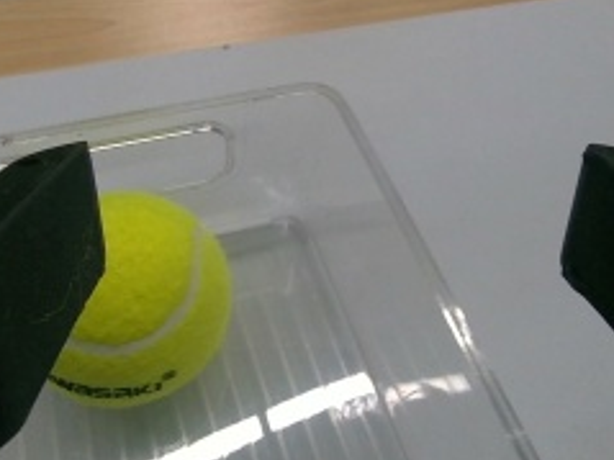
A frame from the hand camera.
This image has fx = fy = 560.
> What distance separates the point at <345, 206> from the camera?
Seen from the camera, the point at <345, 206> lies at a depth of 25.2 cm.
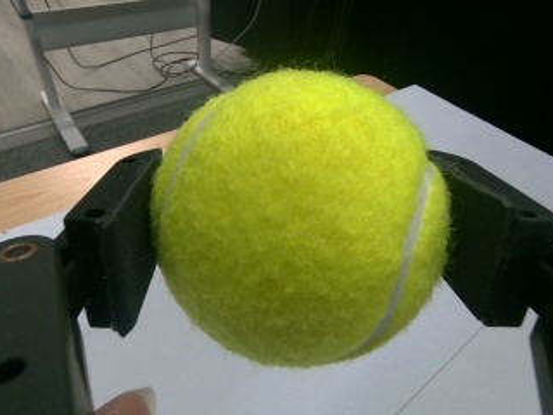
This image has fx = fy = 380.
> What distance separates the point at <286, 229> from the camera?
Seen from the camera, the point at <286, 229> lies at a depth of 7.4 cm.
